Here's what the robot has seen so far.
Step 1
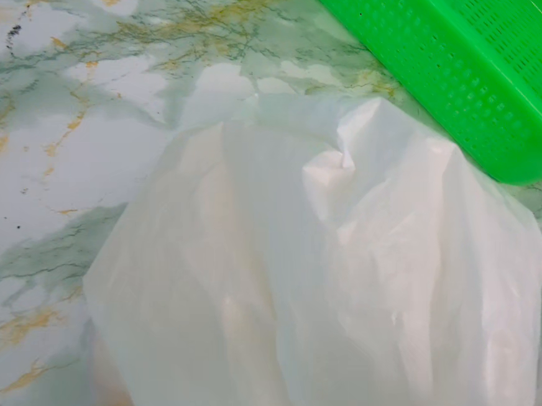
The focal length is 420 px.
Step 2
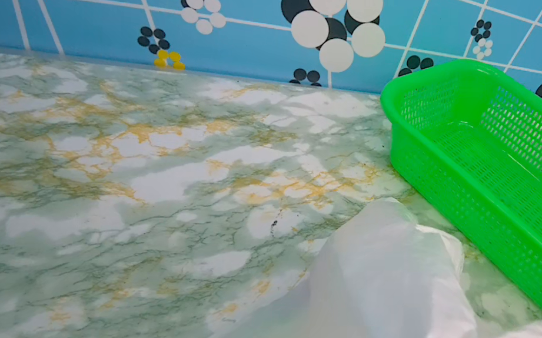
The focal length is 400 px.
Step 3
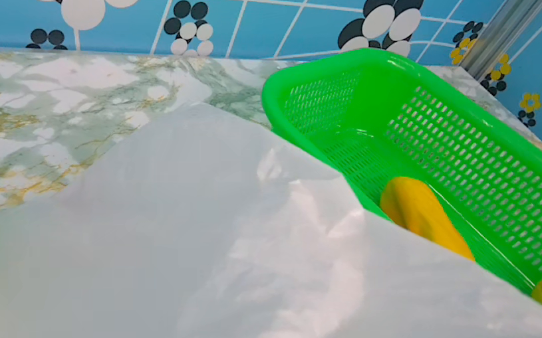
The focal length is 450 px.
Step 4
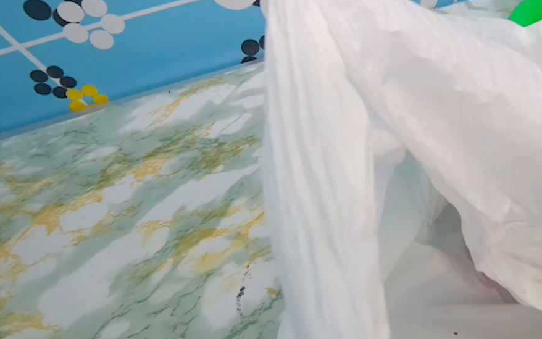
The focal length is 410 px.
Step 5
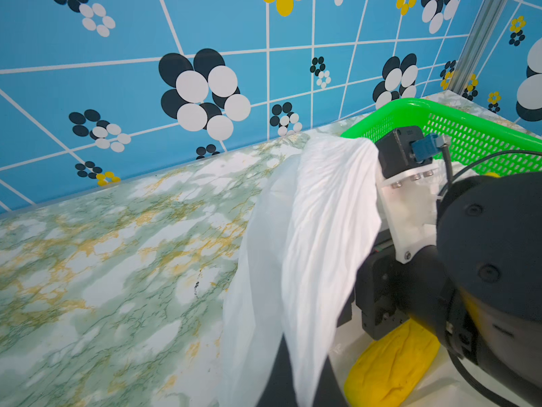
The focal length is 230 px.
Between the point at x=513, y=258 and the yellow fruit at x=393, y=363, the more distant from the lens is the yellow fruit at x=393, y=363.
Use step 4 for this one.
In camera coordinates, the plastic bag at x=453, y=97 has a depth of 10 centimeters.
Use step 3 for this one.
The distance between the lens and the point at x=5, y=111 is 40 centimeters.
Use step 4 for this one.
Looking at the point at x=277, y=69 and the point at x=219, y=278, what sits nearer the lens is the point at x=277, y=69.
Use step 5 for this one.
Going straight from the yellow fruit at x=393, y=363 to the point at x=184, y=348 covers 23 centimeters.
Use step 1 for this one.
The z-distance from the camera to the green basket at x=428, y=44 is 25 centimeters.
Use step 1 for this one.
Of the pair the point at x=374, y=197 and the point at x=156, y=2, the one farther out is the point at x=156, y=2.
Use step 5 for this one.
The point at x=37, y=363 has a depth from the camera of 30 centimeters.
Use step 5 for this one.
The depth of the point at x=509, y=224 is 7 centimeters.
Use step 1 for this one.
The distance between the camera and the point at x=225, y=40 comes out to 31 centimeters.
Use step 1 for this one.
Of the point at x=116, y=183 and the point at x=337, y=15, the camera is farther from the point at x=337, y=15.
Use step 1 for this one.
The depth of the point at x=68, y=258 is 24 centimeters.
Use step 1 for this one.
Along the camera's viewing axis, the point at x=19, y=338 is 23 centimeters out.
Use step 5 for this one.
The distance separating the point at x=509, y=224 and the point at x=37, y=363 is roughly 43 centimeters.
